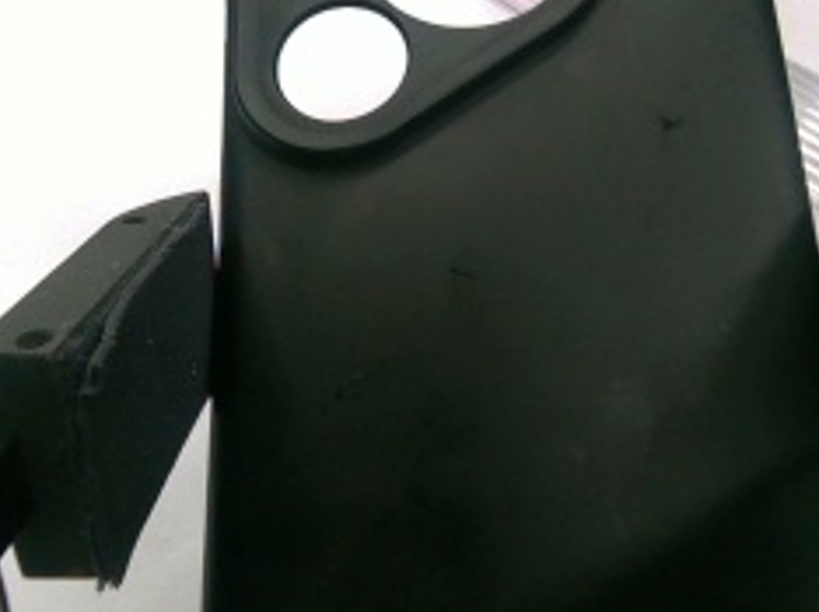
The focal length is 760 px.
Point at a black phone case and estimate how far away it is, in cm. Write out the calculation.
Location: (533, 456)
Edges: (225, 227), (810, 227)
Span in the image = 810 - 225 = 585 px
Physical span ≈ 7.4 cm
Distance from the camera = focal length * physical span / span in the image = 760 * 7.4 / 585 = 9.6 cm
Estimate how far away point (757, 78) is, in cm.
9.8
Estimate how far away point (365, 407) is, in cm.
9.1
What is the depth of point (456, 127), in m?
0.098
